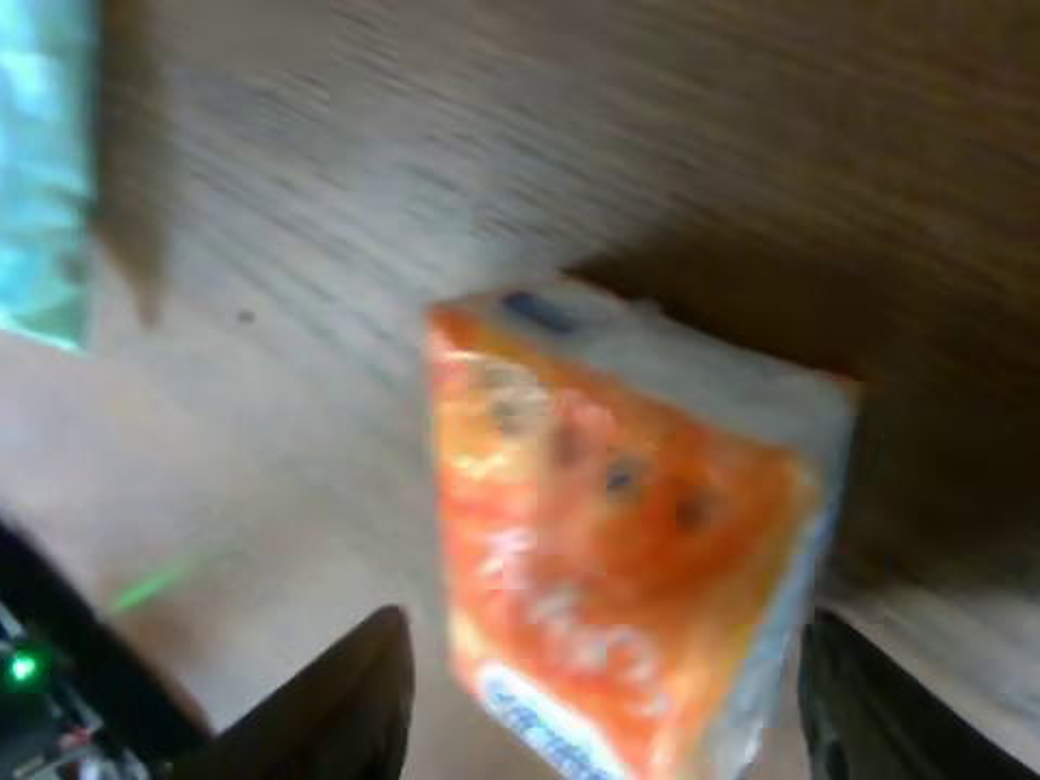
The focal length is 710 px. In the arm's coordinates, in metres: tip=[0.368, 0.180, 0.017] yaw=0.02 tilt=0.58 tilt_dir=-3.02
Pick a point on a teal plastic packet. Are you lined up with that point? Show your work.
Teal plastic packet: pixel (7, 50)
Spot straight below the gripper: (599, 646)
Error right in the picture: about -0.137 m
Error up in the picture: about 0.070 m
Picture right, in the arm's axes = (cos(yaw), sin(yaw)) = (cos(0.02), sin(0.02)) = (1.000, 0.020)
Picture up, in the arm's axes = (-sin(yaw), cos(yaw)) = (-0.020, 1.000)
Move = error right * picture right + error up * picture up = -0.137 * (1.000, 0.020) + 0.070 * (-0.020, 1.000) = (-0.138, 0.067) m
Target = tip + move = (0.368, 0.180) + (-0.138, 0.067) = (0.230, 0.247) m
Length of the move = sqrt((-0.138)^2 + 0.067^2) = 0.153 m
Lined up (within 0.02 m)? 0.153 >= 0.02, so no
